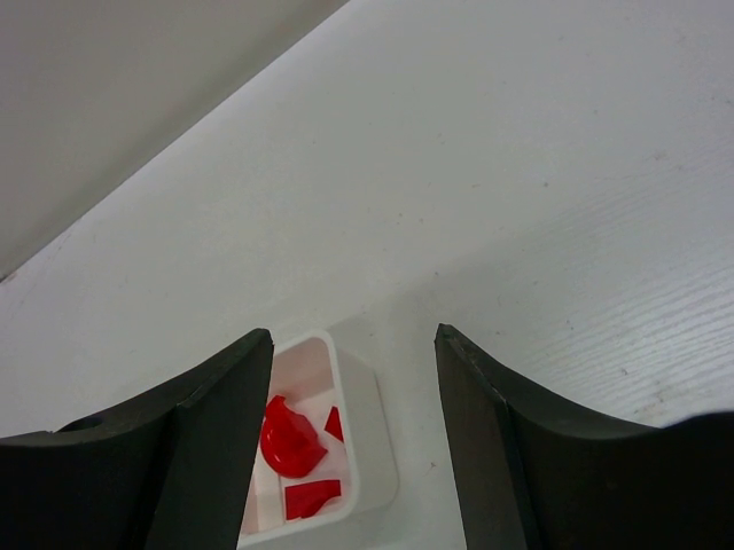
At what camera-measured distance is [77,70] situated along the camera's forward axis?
49.6 centimetres

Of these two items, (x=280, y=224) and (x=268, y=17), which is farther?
(x=268, y=17)

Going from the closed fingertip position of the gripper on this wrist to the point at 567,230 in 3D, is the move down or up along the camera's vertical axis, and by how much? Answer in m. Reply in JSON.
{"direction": "up", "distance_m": 0.047}

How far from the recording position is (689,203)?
232 millimetres

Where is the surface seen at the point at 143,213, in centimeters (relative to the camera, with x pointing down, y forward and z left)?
(-7.9, 55.2, 27.6)

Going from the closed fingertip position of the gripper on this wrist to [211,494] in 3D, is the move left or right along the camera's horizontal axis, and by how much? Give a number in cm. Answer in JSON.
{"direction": "left", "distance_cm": 2.7}

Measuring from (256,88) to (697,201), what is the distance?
44.9 cm

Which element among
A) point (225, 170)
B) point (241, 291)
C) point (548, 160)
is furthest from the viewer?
point (225, 170)

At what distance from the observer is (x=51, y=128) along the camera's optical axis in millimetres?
548

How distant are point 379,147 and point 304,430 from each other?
0.226 m

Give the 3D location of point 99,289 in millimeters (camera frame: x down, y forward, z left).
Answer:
(13, 544, 327)

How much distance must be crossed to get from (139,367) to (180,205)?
7.24 inches

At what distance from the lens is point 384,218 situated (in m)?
0.340

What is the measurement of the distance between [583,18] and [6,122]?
61.6 cm

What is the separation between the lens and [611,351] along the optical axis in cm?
22.7

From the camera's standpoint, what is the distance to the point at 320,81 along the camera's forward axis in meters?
0.451

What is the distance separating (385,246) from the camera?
33.0 cm

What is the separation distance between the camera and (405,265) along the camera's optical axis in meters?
0.314

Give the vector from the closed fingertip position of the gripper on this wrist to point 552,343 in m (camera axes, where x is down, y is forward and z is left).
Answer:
(0.016, 0.095, -0.104)

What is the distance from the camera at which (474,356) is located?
112 millimetres

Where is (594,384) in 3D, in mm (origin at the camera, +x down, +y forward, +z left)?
(53, 226, -113)

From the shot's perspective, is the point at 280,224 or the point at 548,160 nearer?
the point at 548,160

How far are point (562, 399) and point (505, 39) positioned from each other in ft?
1.092

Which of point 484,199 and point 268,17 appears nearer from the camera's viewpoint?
point 484,199

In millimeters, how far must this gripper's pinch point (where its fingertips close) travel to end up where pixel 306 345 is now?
120

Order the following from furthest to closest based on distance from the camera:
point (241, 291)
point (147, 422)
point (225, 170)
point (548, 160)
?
point (225, 170) → point (241, 291) → point (548, 160) → point (147, 422)

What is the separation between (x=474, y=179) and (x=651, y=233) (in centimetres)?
11.5
